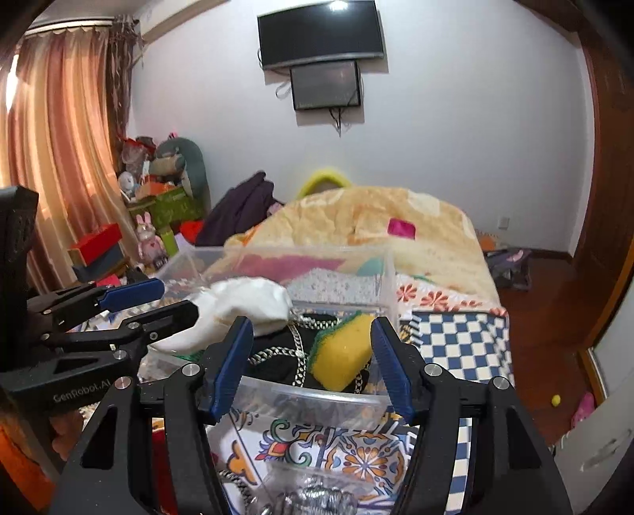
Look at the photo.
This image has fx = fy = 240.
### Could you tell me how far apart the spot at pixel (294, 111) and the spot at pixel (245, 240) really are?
1.02m

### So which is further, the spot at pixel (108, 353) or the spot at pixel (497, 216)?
the spot at pixel (497, 216)

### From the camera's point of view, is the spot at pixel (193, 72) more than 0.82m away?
yes

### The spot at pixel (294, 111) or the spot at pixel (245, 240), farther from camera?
the spot at pixel (294, 111)

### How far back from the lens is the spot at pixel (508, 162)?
1.10m

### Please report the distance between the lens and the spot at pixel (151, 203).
1.32m

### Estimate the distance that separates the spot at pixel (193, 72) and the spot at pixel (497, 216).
2.40m

